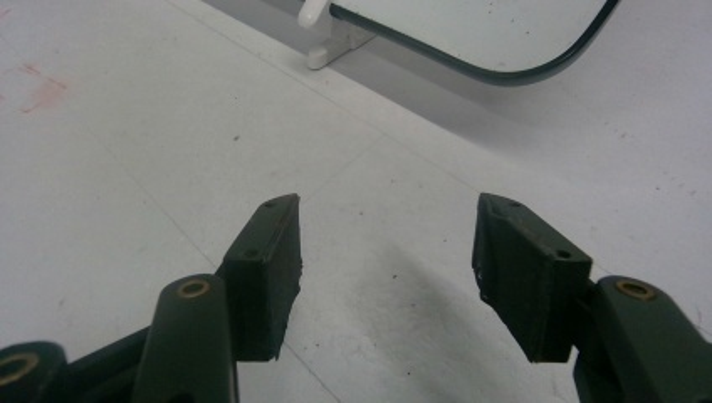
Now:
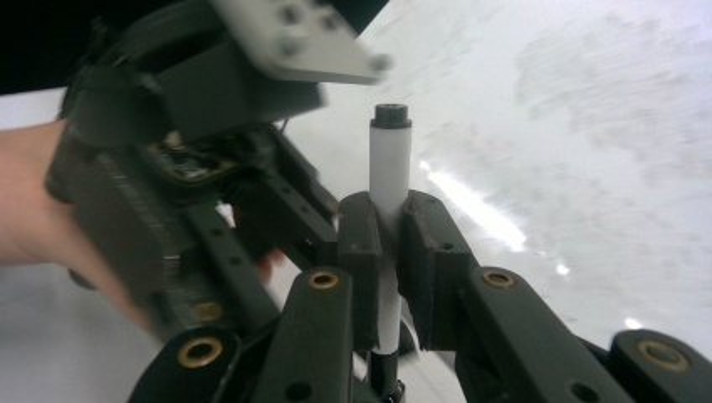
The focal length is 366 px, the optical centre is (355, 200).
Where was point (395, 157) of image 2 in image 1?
out of view
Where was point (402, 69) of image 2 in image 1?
out of view
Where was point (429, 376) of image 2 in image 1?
[226, 34]
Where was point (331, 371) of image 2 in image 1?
on the gripper
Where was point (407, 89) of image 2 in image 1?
out of view
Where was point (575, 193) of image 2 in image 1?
out of view
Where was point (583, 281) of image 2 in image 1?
out of view
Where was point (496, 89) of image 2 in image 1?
out of view
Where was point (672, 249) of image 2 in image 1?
out of view
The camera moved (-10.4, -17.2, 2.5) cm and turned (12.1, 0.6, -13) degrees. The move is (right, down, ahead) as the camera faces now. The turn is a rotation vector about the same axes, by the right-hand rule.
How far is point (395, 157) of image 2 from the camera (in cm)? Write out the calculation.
Match in image 1: out of view, so can't triangulate
Depth ~ 9.3 cm
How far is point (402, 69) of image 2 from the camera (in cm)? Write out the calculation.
Match in image 1: out of view, so can't triangulate
Depth ~ 27.9 cm
